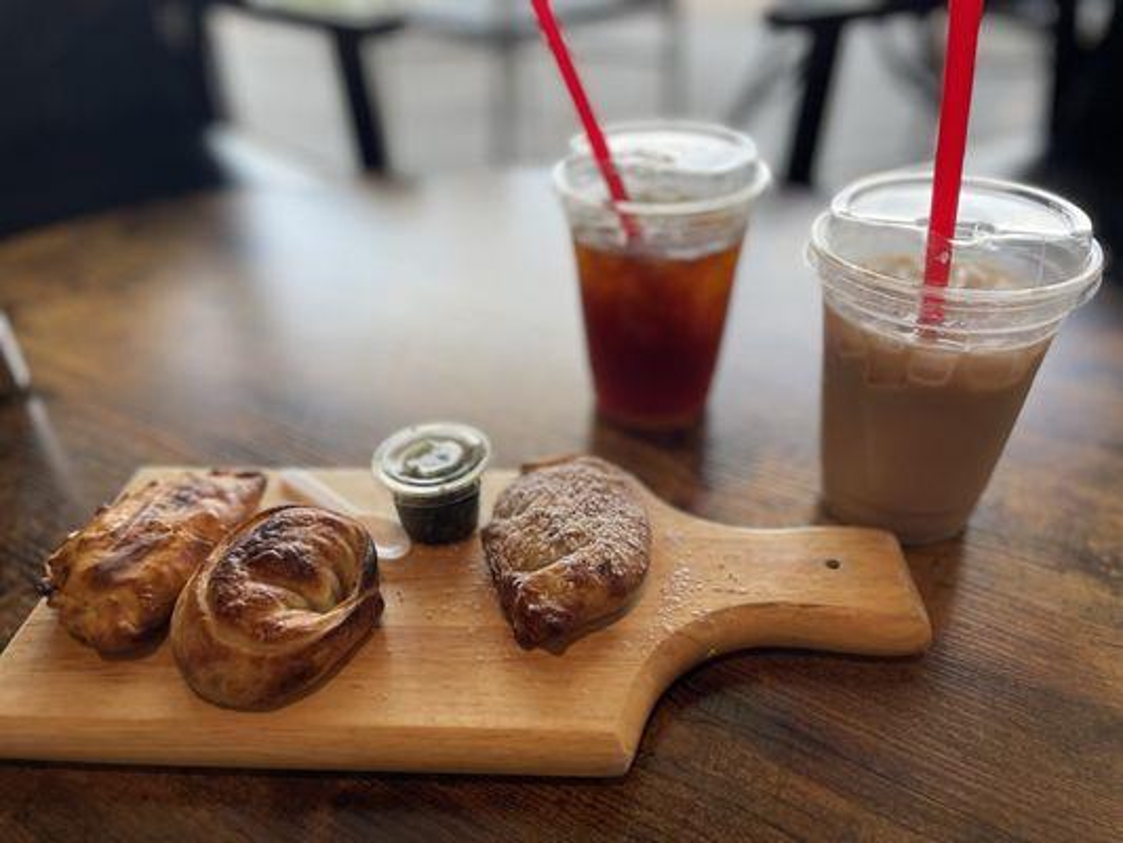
depth to the wooden board handle at (772, 599) - 16 in
the clear plastic cup at (947, 367) depth from viewpoint - 16 in
depth reading for the plastic dome lid at (980, 232) - 17 in
estimated depth of the golden brown pastry at (144, 555) - 16 in
pixel (355, 624) distance from viewpoint - 16 in
the plastic dome lid at (980, 232) to the golden brown pastry at (144, 555) straight line - 12 in
